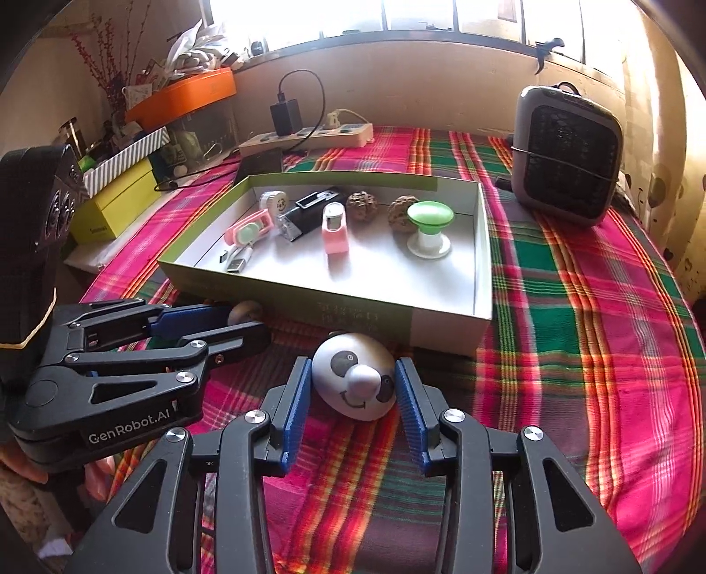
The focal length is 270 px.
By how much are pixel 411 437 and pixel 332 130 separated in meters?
0.461

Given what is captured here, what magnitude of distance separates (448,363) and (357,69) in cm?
57.1

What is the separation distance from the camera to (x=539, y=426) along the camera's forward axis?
104 millimetres

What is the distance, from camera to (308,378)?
0.111 meters

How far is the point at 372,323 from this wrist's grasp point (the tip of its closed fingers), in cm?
2.7

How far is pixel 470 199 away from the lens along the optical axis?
0.695 feet

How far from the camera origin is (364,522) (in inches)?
3.54

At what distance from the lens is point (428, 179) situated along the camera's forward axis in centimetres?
21.3

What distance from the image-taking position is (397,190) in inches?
9.08

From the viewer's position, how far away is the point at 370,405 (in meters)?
0.115

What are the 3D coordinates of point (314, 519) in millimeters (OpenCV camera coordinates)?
(-17, 102, 92)

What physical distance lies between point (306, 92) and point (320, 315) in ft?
1.857

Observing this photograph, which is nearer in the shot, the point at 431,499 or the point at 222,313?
the point at 431,499

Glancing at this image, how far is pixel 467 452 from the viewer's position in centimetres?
6.1

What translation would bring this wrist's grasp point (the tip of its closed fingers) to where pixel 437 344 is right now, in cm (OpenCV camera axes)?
(4.5, -1.1, 1.0)

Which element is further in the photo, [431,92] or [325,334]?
[431,92]

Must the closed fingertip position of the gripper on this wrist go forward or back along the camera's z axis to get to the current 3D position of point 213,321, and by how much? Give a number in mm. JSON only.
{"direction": "forward", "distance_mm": 29}

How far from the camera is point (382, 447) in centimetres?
11.4

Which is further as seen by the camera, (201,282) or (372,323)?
(201,282)

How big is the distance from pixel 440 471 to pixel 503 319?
11.7 centimetres

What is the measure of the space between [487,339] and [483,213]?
8.8 centimetres

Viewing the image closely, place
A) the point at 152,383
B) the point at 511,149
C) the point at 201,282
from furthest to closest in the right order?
the point at 511,149 > the point at 201,282 > the point at 152,383

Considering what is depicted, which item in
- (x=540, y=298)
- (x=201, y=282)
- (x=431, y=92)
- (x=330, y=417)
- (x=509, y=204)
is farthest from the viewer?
(x=431, y=92)

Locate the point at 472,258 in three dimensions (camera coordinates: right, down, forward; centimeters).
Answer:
(9.0, -2.8, 18.7)

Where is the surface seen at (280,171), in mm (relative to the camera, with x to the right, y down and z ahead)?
(-95, -168, 330)

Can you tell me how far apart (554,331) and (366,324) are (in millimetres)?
122

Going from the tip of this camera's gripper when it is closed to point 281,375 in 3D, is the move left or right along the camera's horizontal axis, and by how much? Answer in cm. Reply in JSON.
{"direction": "left", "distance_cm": 4.1}
